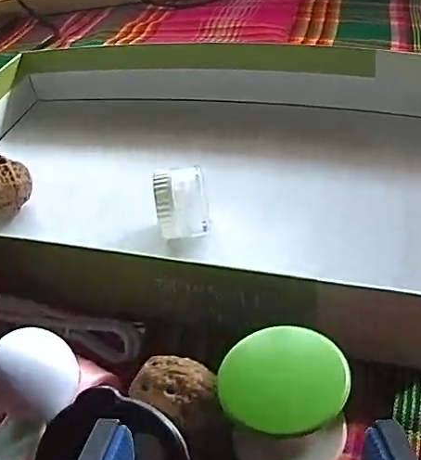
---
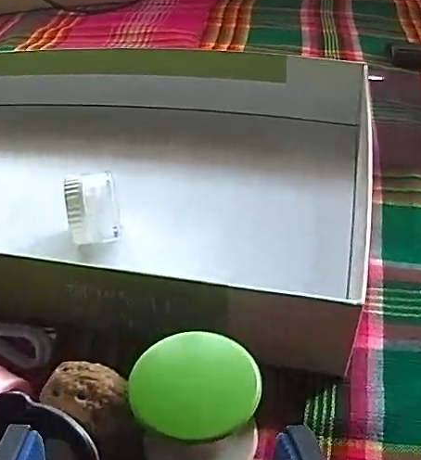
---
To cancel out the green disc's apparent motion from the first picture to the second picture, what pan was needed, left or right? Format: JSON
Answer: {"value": "left"}
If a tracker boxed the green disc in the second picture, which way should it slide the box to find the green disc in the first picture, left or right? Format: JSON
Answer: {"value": "right"}
